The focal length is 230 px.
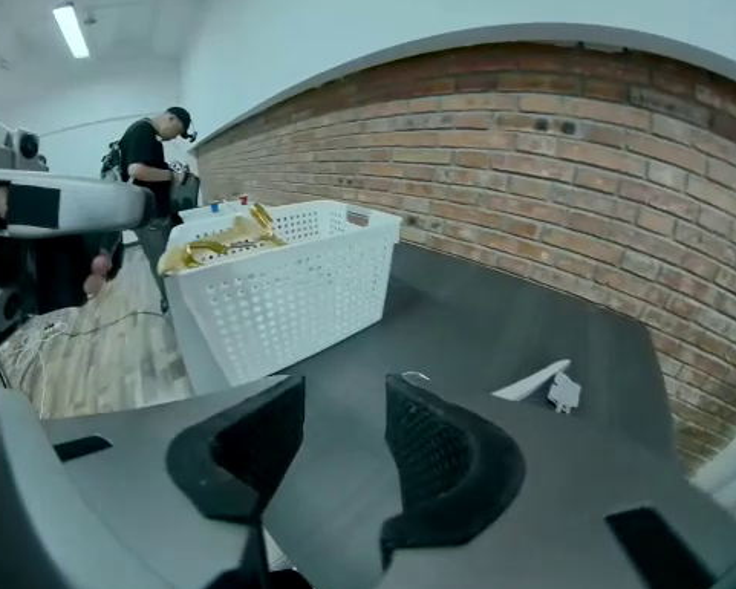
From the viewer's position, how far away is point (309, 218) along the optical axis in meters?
0.519

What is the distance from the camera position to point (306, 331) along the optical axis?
0.355 m

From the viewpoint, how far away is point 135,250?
8.179 ft

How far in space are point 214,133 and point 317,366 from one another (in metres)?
2.586

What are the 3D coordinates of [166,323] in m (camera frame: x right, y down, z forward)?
(-1.572, 0.283, 1.443)

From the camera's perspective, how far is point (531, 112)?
1.470 ft

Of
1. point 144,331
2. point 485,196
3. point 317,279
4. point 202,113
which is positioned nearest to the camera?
point 317,279

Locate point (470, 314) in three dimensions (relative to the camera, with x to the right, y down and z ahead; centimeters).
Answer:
(23.2, 4.8, 51.4)

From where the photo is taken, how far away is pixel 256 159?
1.454m

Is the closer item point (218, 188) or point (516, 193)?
point (516, 193)

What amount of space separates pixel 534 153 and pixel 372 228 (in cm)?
55.6

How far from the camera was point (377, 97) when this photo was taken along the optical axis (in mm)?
699

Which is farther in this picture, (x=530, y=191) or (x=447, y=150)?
(x=447, y=150)

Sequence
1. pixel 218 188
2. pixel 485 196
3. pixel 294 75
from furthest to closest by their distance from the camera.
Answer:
1. pixel 218 188
2. pixel 294 75
3. pixel 485 196

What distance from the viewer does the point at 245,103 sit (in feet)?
3.485

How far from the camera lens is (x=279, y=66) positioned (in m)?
0.765

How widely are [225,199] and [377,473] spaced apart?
2.899 meters

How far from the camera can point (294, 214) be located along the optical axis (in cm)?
49.2

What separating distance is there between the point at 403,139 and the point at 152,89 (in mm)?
4132

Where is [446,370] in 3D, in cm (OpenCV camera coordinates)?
(13.1, 13.0, 38.3)

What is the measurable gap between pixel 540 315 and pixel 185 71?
436.3cm

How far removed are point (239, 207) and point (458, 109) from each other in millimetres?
1581

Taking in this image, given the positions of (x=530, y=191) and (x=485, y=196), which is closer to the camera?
(x=530, y=191)
